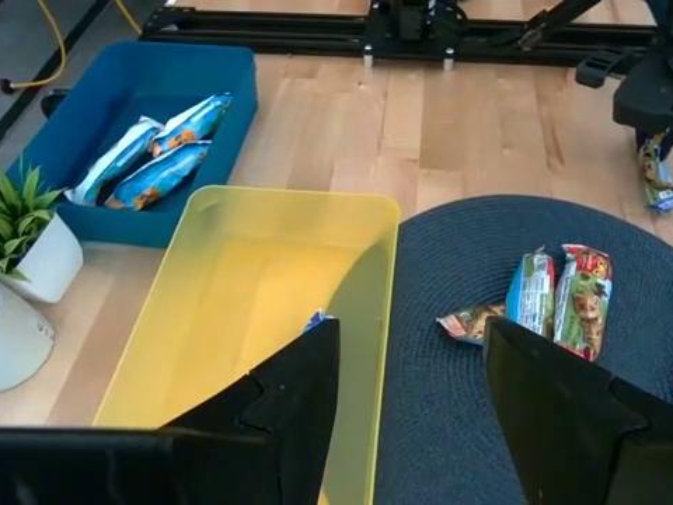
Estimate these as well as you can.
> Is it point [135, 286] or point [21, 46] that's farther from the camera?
point [21, 46]
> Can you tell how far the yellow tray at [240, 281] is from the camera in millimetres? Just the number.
433
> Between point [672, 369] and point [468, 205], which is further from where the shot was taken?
point [468, 205]
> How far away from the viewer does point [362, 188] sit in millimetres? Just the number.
491
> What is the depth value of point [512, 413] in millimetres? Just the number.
85
